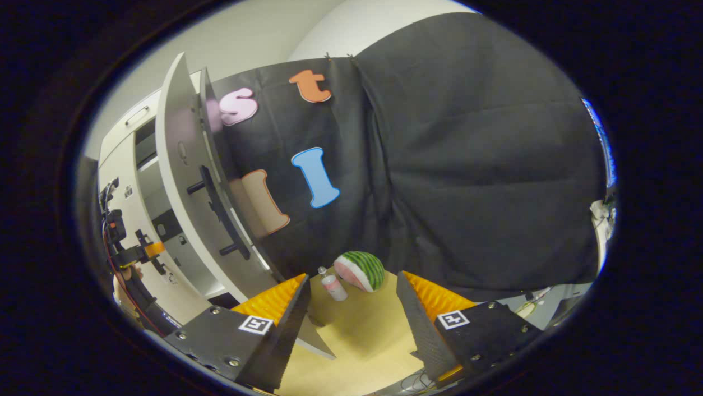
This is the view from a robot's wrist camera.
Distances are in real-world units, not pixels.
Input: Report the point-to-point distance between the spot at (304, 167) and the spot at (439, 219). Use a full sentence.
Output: The 3D distance between the spot at (304, 167) and the spot at (439, 219) comes to 29.2 inches.
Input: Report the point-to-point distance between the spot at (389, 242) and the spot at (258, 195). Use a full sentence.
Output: The 3D distance between the spot at (389, 242) and the spot at (258, 195) comes to 35.3 inches.
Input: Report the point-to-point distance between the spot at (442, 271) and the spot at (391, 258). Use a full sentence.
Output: The 3D distance between the spot at (442, 271) and the spot at (391, 258) comes to 15.6 inches.
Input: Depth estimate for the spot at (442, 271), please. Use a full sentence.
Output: The estimated depth of the spot at (442, 271) from the camera is 39.2 inches.
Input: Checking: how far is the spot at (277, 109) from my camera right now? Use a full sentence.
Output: Seen from the camera, the spot at (277, 109) lies at a depth of 25.4 inches.
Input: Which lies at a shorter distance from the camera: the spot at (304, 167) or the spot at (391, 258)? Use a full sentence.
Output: When the spot at (304, 167) and the spot at (391, 258) are compared by distance to the camera, the closer is the spot at (304, 167).
